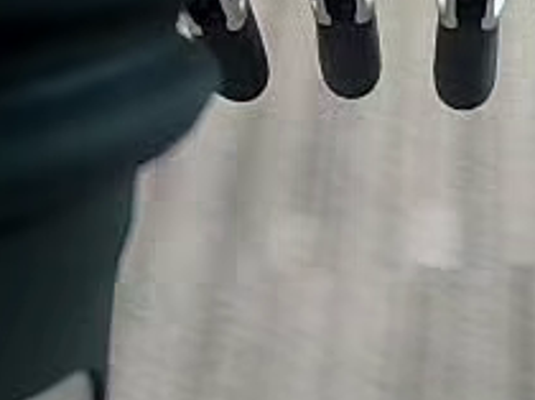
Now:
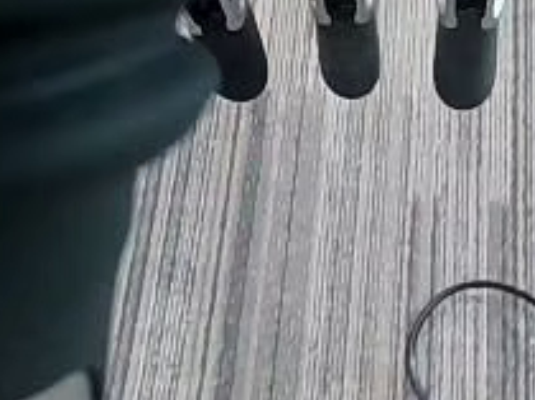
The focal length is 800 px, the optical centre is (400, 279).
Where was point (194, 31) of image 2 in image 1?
on the gripper
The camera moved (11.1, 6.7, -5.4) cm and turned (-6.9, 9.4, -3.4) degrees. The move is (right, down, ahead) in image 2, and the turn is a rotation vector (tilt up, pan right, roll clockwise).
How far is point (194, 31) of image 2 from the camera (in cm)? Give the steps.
Match in image 1: it moves with the camera, so can't triangulate
Depth ≈ 14.4 cm
